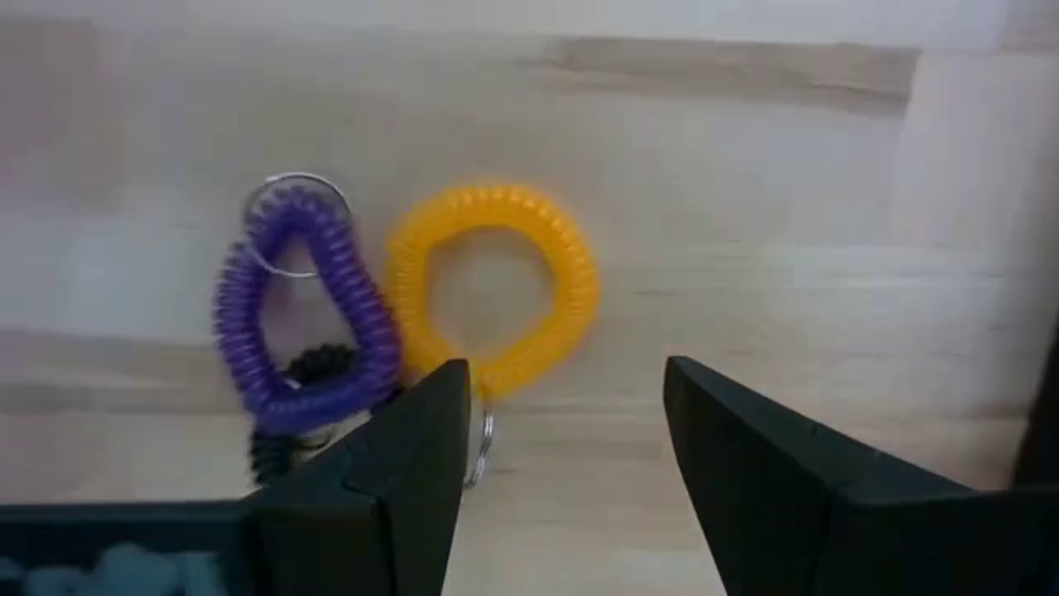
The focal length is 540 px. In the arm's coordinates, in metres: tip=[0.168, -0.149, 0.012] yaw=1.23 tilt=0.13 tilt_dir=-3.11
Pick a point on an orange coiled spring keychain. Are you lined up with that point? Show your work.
Orange coiled spring keychain: pixel (493, 310)
Where the gripper would land: (574, 346)
Error right in the picture ≈ -0.020 m
Error up in the picture ≈ 0.009 m
Picture right, in the arm's axes = (cos(yaw), sin(yaw)) = (cos(1.23), sin(1.23)) = (0.334, 0.942)
Picture up, in the arm's axes = (-sin(yaw), cos(yaw)) = (-0.942, 0.334)
Move = error right × picture right + error up × picture up = -0.020 × (0.334, 0.942) + 0.009 × (-0.942, 0.334) = (-0.015, -0.016) m
Target = tip + move = (0.168, -0.149) + (-0.015, -0.016) = (0.153, -0.165) m
Length of the move = √((-0.015)² + (-0.016)²) = 0.022 m
Lined up (within 0.02 m)? 0.022 ≥ 0.02, so no
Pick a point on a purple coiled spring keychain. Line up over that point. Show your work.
Purple coiled spring keychain: pixel (301, 331)
Where the gripper would land: (574, 346)
Error right in the picture ≈ -0.068 m
Error up in the picture ≈ 0.003 m
Picture right, in the arm's axes = (cos(yaw), sin(yaw)) = (cos(1.23), sin(1.23)) = (0.334, 0.942)
Picture up, in the arm's axes = (-sin(yaw), cos(yaw)) = (-0.942, 0.334)
Move = error right × picture right + error up × picture up = -0.068 × (0.334, 0.942) + 0.003 × (-0.942, 0.334) = (-0.026, -0.063) m
Target = tip + move = (0.168, -0.149) + (-0.026, -0.063) = (0.142, -0.212) m
Length of the move = √((-0.026)² + (-0.063)²) = 0.068 m
Already lined up (within 0.02 m)? 0.068 ≥ 0.02, so no
